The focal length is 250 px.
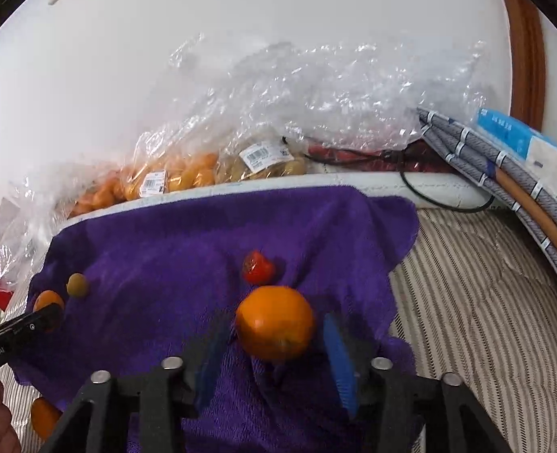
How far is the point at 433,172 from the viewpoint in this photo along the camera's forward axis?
8.40 inches

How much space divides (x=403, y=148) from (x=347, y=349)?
0.201 m

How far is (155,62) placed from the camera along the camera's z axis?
29.1 cm

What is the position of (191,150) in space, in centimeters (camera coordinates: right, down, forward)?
(-11.8, -10.6, 31.8)

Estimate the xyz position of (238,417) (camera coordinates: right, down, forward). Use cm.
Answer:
(-2.2, 10.2, 10.3)

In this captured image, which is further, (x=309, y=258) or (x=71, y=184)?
(x=71, y=184)

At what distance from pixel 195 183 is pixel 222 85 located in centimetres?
15.5

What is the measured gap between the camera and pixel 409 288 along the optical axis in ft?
0.514

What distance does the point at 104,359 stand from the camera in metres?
0.139

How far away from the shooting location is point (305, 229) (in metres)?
0.194

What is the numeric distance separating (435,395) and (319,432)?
6.6 centimetres

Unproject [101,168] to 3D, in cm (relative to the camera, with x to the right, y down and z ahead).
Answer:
(-30.6, -11.0, 34.4)

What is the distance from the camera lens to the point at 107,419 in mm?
41

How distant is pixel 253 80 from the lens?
0.299 meters

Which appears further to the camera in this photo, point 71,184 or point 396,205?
point 71,184

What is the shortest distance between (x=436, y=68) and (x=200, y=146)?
368 millimetres

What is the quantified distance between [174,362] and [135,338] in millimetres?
117

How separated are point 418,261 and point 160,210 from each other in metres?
0.245

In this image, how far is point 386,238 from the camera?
174 mm

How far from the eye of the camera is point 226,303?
0.166 metres

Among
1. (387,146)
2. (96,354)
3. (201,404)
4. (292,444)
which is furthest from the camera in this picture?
(387,146)

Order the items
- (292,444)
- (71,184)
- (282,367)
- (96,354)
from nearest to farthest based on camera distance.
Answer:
(292,444), (282,367), (96,354), (71,184)

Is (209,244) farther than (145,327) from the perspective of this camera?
Yes
